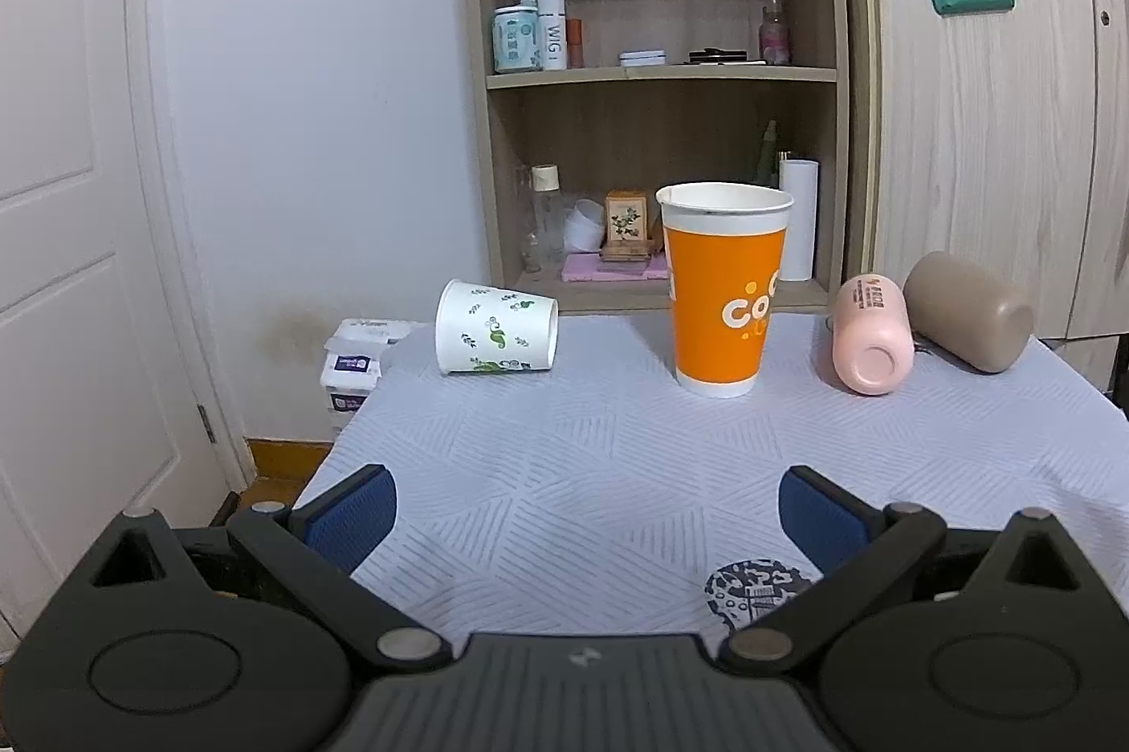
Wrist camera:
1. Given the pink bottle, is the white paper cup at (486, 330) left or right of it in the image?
left
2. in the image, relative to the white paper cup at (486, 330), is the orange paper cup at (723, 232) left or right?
right
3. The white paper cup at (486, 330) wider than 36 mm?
yes
